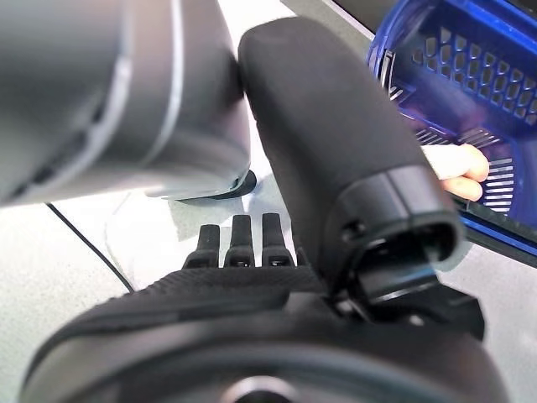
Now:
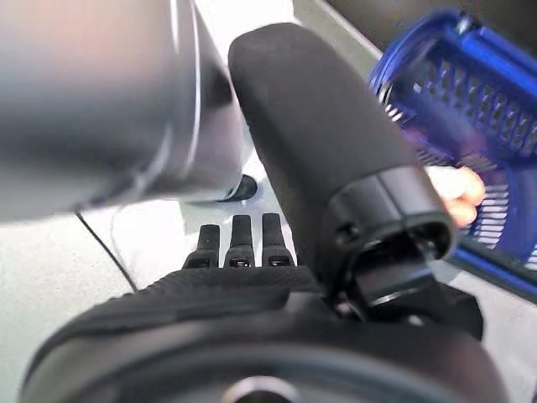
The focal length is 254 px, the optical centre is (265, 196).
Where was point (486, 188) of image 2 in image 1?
[490, 163]
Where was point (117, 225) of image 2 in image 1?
[110, 231]
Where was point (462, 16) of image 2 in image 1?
out of view
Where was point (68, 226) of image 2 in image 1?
[60, 238]
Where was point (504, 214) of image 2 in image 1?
[510, 188]
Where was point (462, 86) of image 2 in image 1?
[463, 55]
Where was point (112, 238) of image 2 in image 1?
[108, 245]
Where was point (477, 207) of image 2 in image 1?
[481, 183]
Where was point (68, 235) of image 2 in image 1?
[60, 246]
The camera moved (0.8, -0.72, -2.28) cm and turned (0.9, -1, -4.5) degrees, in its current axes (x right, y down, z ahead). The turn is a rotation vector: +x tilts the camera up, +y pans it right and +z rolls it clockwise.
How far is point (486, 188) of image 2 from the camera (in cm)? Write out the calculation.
Match in image 1: (490, 163)
Lens distortion: small
Without the rotation = (490, 163) rotated by (-0.9, 1, 4.5) degrees = (499, 185)
Parallax in x = 499 - 486 = 13 px
Pixels from centre = 499 - 265 = 234 px
Depth = (focal length · move right - pixels from centre · move ahead) / parallax = (254 · 0.8 - 234 · (-2.28)) / 13 = (203.2 - (-533.52)) / 13 = 736.72 / 13 = 56.7 cm
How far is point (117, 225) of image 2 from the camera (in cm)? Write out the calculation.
Match in image 1: (110, 231)
Lens distortion: small
Without the rotation = (110, 231) rotated by (-0.9, 1, 4.5) degrees = (113, 223)
Parallax in x = 113 - 117 = -4 px, too small to triangulate
Estimated depth ≈ 55.6 cm
